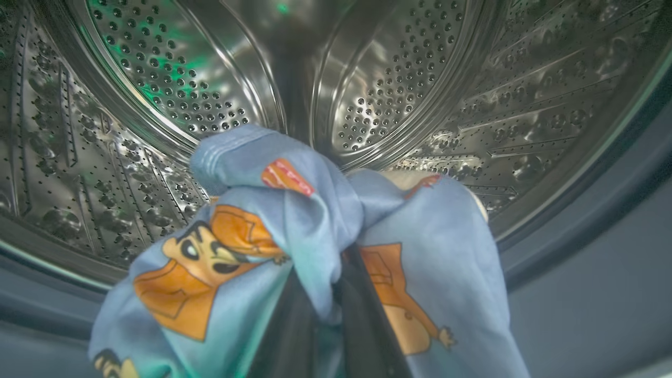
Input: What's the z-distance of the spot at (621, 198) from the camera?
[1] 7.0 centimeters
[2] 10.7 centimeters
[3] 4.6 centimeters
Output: [2] 10.7 centimeters
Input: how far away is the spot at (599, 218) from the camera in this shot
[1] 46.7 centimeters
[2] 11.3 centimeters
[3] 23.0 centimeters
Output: [2] 11.3 centimeters
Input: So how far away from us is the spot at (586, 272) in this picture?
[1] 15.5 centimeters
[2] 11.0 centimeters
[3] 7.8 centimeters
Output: [2] 11.0 centimeters
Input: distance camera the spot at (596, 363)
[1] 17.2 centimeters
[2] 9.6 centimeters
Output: [2] 9.6 centimeters
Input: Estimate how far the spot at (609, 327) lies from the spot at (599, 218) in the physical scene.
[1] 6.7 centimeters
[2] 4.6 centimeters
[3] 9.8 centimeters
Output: [2] 4.6 centimeters
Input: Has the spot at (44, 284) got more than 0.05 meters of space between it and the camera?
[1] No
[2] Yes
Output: [2] Yes
